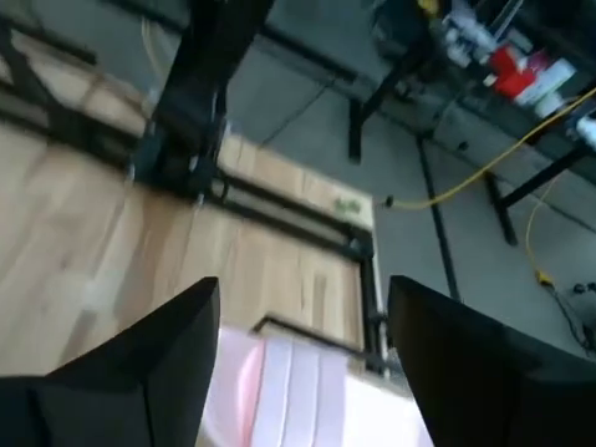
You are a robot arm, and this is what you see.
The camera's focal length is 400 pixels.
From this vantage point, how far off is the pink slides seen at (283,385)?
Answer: 34 cm.
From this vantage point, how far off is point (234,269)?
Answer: 59 cm.
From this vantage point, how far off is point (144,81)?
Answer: 197 cm.
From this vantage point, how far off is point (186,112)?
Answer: 50 cm.
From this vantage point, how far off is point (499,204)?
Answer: 318 cm.
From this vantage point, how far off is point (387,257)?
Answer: 222 cm.
